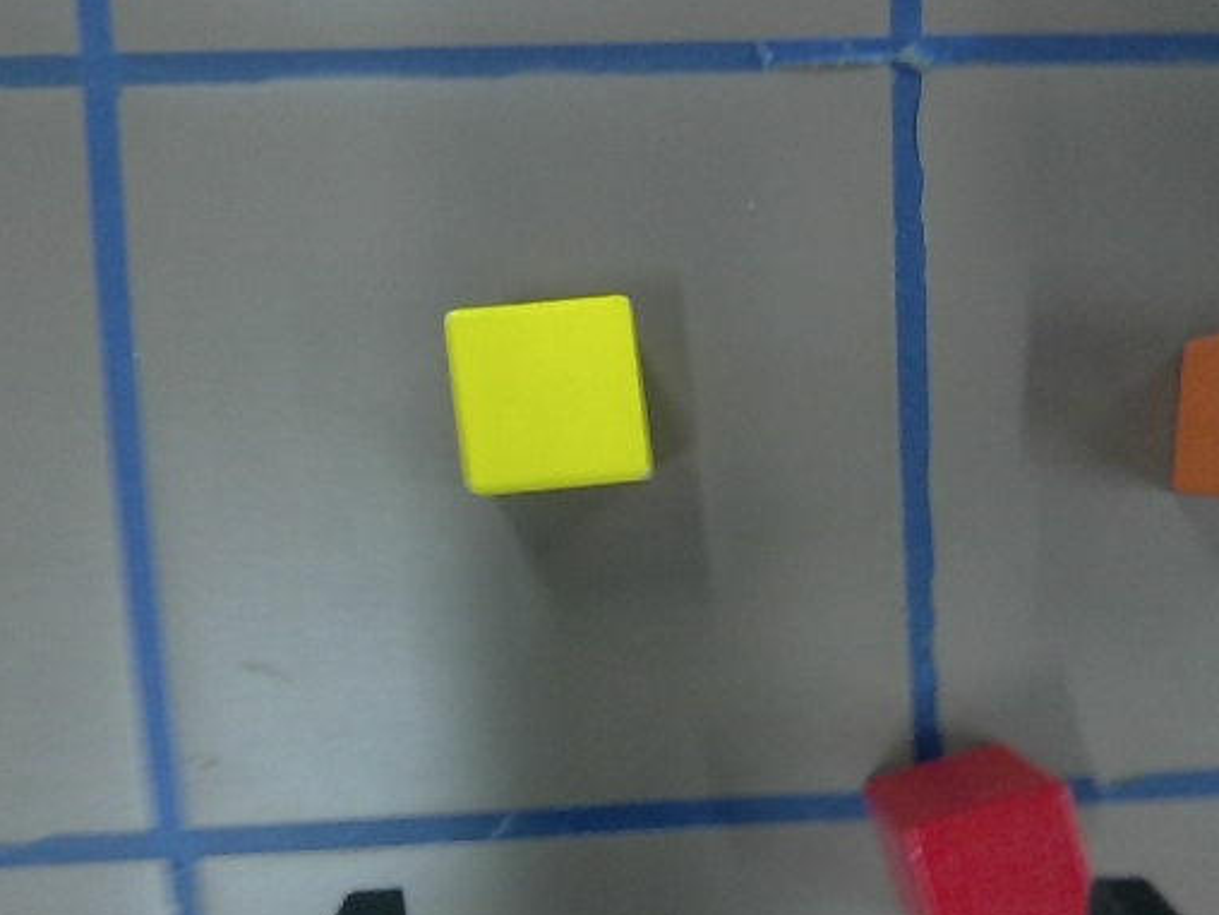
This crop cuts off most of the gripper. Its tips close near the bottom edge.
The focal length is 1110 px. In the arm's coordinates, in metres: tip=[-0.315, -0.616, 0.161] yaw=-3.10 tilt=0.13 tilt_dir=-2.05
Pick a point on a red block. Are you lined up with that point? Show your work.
Red block: pixel (977, 829)
Where the gripper would land: (656, 693)
Offset right in the picture ≈ 0.087 m
Offset up in the picture ≈ -0.033 m
Picture right, in the arm's axes = (cos(yaw), sin(yaw)) = (cos(-3.10), sin(-3.10)) = (-0.999, -0.042)
Picture up, in the arm's axes = (-sin(yaw), cos(yaw)) = (0.042, -0.999)
Move = offset right × picture right + offset up × picture up = 0.087 × (-0.999, -0.042) + (-0.033) × (0.042, -0.999) = (-0.088, 0.029) m
Target = tip + move = (-0.315, -0.616) + (-0.088, 0.029) = (-0.403, -0.587) m
Length of the move = √((-0.088)² + 0.029²) = 0.093 m
Lined up (within 0.02 m)? 0.093 ≥ 0.02, so no
